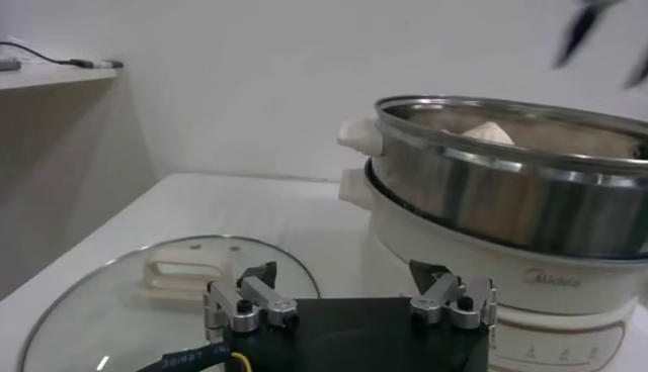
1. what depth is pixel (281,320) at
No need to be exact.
Approx. 6 inches.
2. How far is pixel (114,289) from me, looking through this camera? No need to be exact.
Approx. 15 inches.
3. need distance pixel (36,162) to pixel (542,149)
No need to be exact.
Approx. 38 inches.
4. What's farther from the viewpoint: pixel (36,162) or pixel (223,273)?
Pixel (36,162).
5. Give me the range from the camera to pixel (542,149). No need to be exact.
Approx. 17 inches.
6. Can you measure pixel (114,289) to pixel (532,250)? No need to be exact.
Approx. 17 inches.
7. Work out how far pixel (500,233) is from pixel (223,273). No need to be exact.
Approx. 10 inches.
